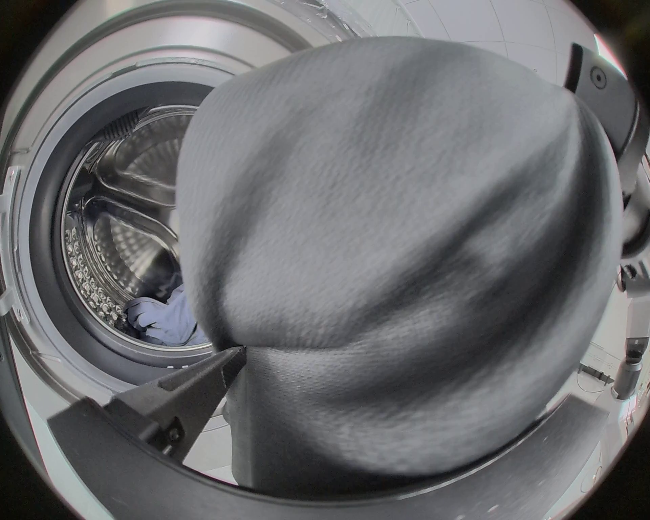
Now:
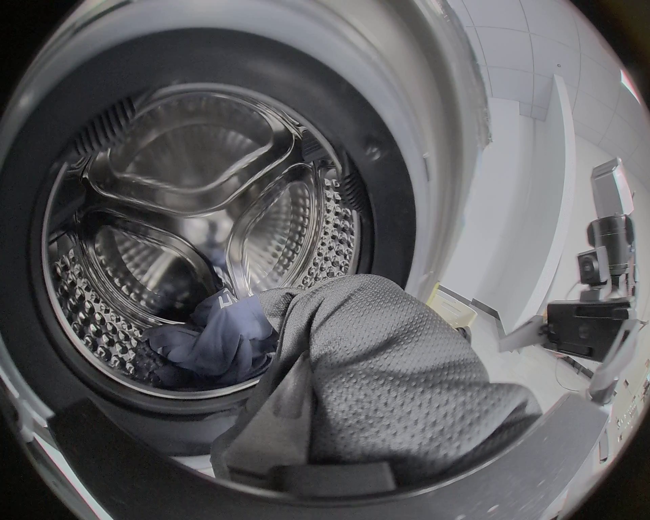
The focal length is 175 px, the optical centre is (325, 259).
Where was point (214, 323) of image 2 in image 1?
[183, 298]
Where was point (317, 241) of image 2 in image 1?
hidden
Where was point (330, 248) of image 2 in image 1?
hidden
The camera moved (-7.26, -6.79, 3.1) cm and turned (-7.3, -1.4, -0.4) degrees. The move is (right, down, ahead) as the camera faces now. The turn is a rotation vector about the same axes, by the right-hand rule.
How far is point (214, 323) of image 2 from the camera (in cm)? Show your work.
Same point in image 1: (183, 298)
Lens distortion: too large to triangulate
Depth ≈ 24.3 cm
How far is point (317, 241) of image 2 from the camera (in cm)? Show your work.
Same point in image 1: hidden, so can't triangulate
Depth ≈ 43.2 cm
